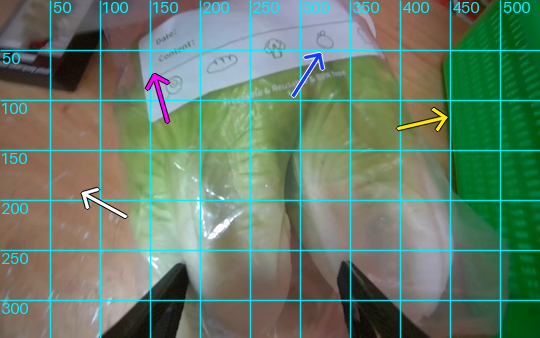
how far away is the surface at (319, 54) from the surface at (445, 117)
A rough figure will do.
9 inches
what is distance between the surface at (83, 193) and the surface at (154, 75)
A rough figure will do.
5 inches
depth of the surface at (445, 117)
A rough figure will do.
9 inches
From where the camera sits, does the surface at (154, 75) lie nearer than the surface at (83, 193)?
yep
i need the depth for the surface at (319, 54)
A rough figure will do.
4 inches
